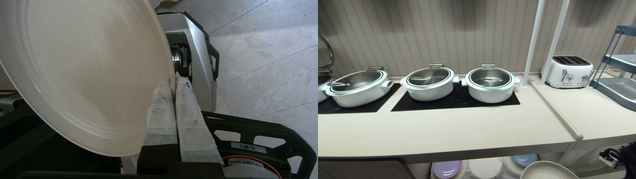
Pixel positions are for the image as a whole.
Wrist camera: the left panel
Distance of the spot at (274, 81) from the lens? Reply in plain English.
973 mm, roughly.
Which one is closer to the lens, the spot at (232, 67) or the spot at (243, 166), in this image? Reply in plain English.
Pretty sure it's the spot at (243, 166).
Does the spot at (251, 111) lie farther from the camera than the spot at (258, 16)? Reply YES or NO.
YES.
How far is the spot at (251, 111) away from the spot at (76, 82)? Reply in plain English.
About 1187 mm apart.
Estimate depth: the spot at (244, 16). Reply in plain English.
Its depth is about 879 mm.
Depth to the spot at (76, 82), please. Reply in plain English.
Depth: 194 mm.
